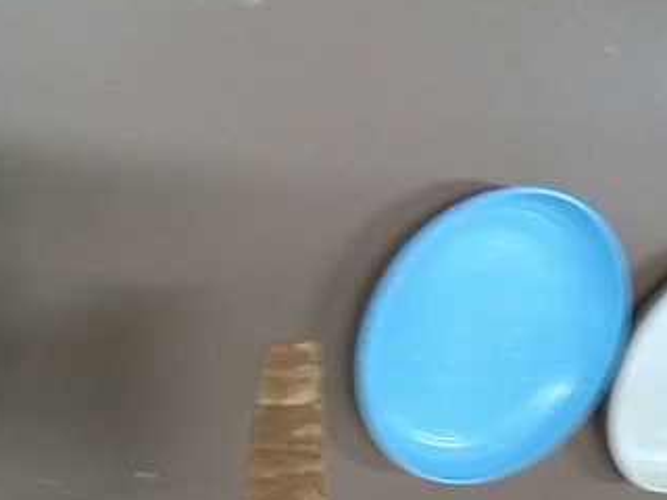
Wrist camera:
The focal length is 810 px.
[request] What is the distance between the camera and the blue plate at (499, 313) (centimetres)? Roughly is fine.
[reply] Depth: 51 cm.
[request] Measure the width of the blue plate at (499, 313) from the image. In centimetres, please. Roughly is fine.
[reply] Around 20 cm across.
